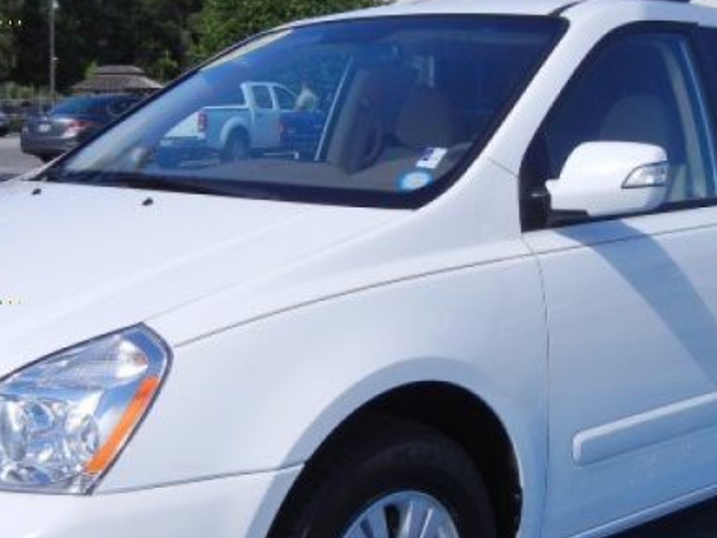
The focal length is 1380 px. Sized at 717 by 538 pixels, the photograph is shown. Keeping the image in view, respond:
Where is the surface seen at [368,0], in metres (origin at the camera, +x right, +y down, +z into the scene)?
(0.25, -6.46, 33.06)

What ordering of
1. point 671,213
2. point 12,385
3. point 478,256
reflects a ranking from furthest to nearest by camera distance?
point 671,213 → point 478,256 → point 12,385

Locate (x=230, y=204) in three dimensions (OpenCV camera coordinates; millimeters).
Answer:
(-333, -168, 3600)

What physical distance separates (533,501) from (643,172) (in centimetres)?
90

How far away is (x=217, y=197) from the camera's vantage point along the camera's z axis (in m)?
3.70

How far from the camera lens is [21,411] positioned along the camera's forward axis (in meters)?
2.85

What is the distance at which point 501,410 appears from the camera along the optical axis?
3453 millimetres

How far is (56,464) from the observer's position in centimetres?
281

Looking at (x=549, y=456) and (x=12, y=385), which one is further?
(x=549, y=456)

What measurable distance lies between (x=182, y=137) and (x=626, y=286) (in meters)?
1.48

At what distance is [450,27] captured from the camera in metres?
4.24

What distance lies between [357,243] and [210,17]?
30.3 meters

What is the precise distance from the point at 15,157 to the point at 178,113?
28976mm

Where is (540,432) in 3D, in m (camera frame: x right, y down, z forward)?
(0.47, 0.42, 3.57)

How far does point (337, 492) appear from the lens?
10.1ft

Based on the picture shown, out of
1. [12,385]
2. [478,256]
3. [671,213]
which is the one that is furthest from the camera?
[671,213]

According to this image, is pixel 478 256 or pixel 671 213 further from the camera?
pixel 671 213

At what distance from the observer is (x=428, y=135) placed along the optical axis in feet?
12.6

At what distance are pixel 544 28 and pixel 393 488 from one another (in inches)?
61.0

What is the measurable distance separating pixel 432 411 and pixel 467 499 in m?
0.23

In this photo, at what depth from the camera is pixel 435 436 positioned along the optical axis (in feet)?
11.0

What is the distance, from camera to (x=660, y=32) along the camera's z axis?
427cm
